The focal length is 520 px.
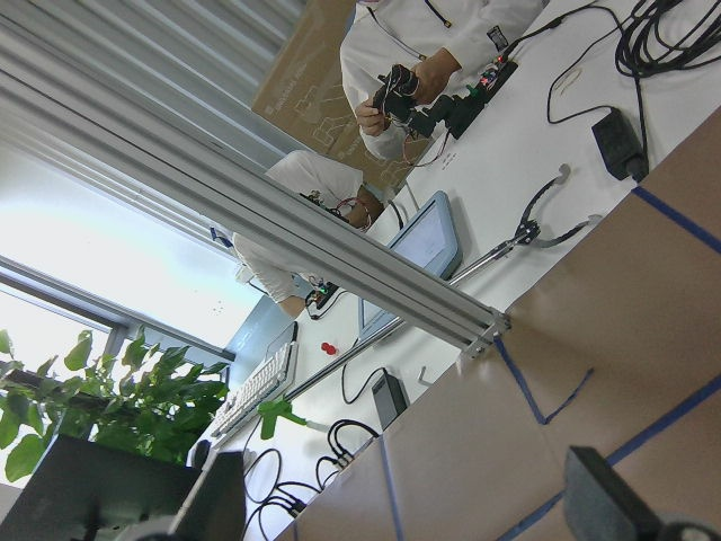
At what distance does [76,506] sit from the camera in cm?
104.0

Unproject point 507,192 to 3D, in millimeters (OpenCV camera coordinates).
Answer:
(253, -137, 917)

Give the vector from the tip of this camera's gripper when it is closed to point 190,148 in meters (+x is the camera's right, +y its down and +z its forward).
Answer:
(-0.170, -0.170, 0.322)

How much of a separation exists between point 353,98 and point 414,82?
416 millimetres

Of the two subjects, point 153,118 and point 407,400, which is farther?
point 407,400

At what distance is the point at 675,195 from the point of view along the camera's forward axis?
543 millimetres

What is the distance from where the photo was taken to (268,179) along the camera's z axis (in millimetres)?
525

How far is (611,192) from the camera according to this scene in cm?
71.9

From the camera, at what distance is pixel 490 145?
1.03 metres

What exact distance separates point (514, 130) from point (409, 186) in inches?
12.98

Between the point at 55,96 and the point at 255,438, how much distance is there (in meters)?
1.05

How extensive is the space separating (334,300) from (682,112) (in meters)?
0.85

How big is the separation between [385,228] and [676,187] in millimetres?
761

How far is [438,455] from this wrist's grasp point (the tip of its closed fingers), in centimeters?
53.2

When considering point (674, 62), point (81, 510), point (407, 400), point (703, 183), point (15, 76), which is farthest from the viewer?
point (81, 510)

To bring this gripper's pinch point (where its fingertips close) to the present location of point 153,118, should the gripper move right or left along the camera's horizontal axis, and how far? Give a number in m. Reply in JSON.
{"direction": "left", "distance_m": 0.199}

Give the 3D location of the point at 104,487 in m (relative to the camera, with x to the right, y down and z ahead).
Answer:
(-0.502, 0.421, 1.014)

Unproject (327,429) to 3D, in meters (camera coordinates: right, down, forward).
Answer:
(-0.072, 0.322, 1.059)

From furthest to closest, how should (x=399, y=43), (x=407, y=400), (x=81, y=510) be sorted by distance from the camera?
(x=399, y=43)
(x=81, y=510)
(x=407, y=400)

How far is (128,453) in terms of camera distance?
96.7 cm

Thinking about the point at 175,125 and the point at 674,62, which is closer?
the point at 175,125

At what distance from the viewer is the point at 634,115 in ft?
2.46

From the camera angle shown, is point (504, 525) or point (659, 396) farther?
point (504, 525)

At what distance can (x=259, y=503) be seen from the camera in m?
1.11

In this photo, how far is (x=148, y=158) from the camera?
18.81 inches

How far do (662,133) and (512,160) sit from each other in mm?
290

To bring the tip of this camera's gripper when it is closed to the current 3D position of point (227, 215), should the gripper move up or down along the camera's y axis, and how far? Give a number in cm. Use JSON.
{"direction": "up", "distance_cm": 11.2}
